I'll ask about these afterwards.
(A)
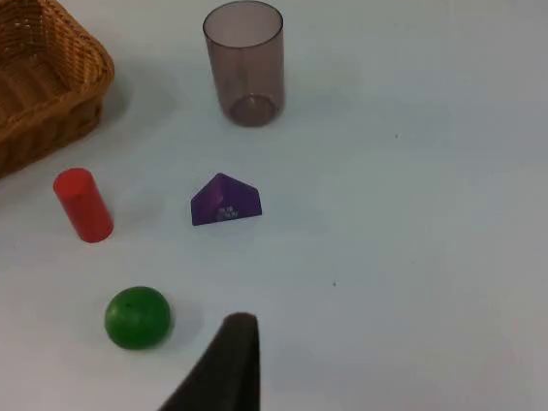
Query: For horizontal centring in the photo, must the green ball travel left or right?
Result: right
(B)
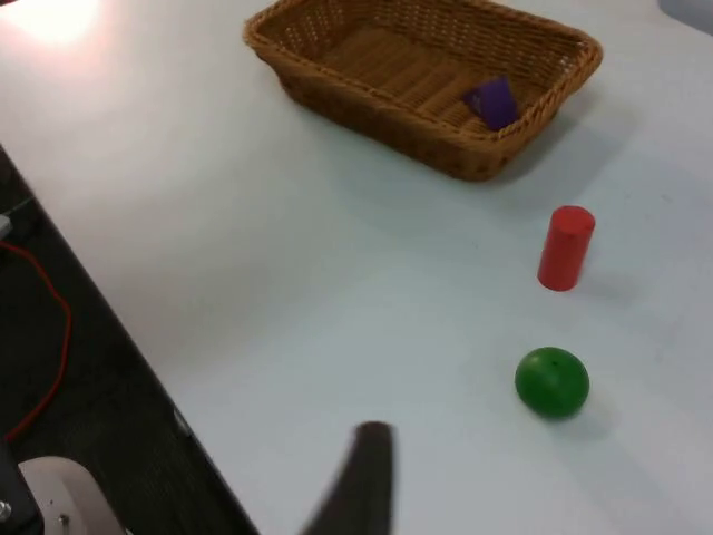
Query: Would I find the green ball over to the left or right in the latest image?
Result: right
